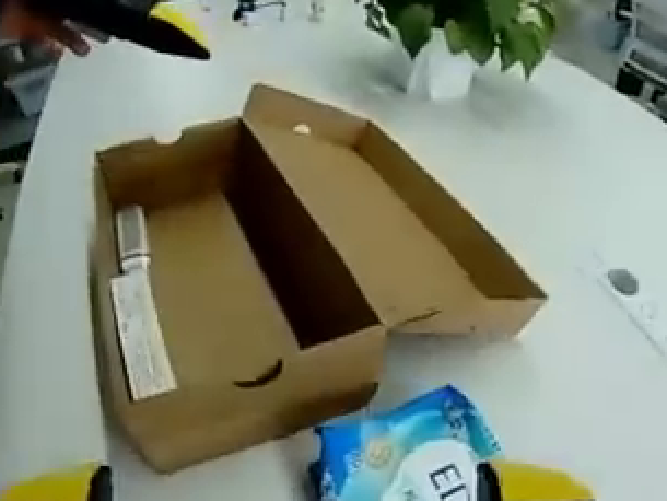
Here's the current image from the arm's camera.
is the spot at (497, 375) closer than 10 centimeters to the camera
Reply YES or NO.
NO

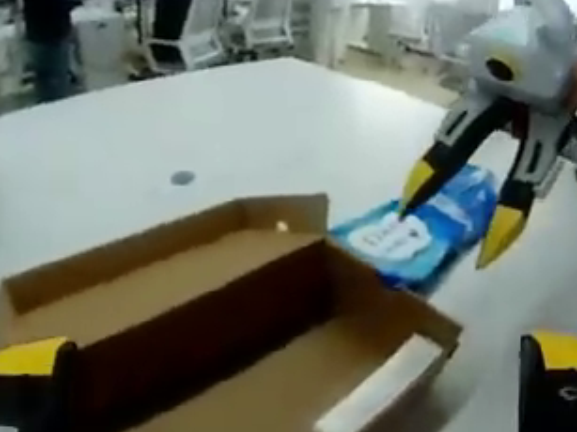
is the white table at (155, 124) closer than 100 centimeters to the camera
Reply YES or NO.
YES

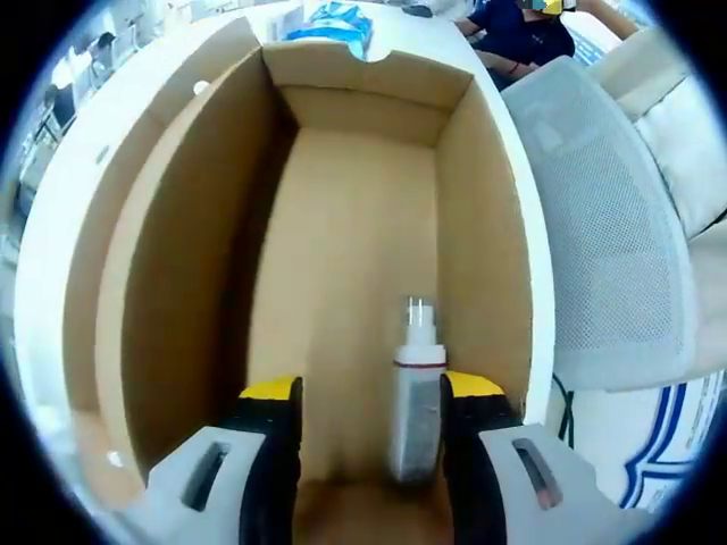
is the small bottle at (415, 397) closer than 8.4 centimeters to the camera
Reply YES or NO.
NO

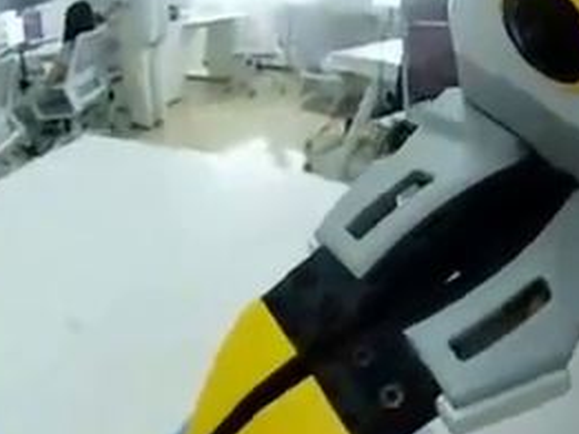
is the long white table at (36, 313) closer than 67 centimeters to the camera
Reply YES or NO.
YES

